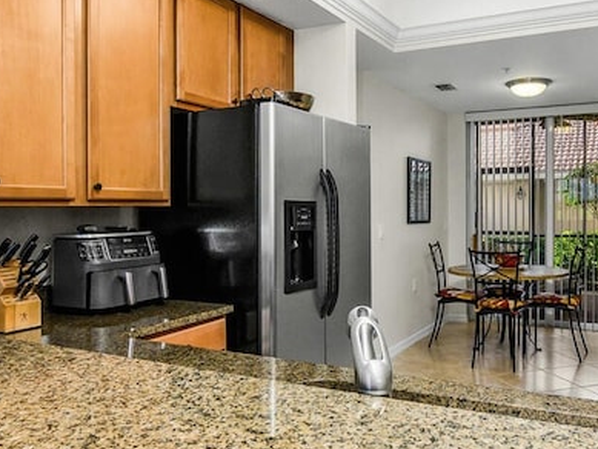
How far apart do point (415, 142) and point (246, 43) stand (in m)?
2.74

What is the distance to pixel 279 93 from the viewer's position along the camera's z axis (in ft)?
9.11

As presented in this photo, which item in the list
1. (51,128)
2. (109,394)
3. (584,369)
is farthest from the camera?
(584,369)

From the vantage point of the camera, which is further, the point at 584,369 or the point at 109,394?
the point at 584,369

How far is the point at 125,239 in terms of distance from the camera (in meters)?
2.44

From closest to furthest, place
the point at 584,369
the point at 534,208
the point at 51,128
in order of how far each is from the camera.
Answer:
the point at 51,128
the point at 584,369
the point at 534,208

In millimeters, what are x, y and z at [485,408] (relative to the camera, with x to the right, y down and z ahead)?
(336, 331, 1030)

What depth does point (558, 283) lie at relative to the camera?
230 inches

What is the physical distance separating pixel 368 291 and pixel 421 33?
1680mm

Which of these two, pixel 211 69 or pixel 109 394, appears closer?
pixel 109 394

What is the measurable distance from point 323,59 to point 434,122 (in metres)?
2.88

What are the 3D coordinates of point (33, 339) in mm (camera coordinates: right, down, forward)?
(-812, 352, 1939)

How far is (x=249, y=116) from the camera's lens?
246 cm

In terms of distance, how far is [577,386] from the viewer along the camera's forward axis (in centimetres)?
385

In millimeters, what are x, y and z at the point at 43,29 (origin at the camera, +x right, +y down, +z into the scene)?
(-868, -672, 2130)

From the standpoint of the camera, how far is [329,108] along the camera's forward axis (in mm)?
3276

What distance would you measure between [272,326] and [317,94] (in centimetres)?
146

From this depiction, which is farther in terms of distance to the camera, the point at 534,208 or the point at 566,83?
the point at 534,208

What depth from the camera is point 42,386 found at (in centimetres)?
96

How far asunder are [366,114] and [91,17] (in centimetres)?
254

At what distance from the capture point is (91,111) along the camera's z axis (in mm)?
2304

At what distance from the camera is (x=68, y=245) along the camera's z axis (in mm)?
2307

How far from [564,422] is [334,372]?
52 cm
